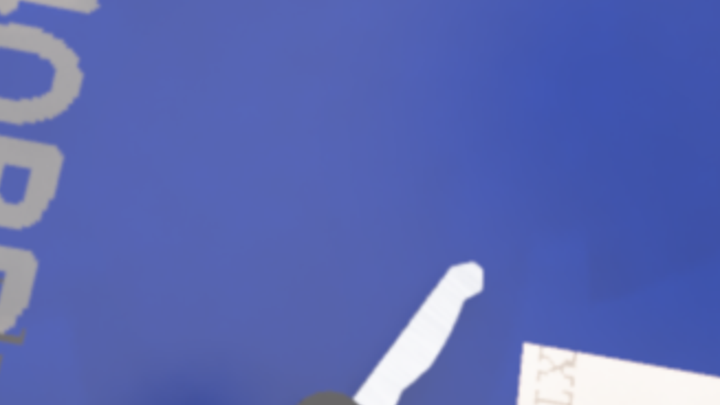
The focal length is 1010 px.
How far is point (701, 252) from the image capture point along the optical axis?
7.19 inches

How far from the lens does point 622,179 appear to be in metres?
0.184

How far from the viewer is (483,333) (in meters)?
0.173

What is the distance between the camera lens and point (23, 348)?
160 millimetres

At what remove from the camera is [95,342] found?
162 mm

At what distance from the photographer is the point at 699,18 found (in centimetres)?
19.4

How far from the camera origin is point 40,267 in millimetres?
163

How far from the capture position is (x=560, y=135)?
18.4 cm

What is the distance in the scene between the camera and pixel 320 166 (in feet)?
0.575
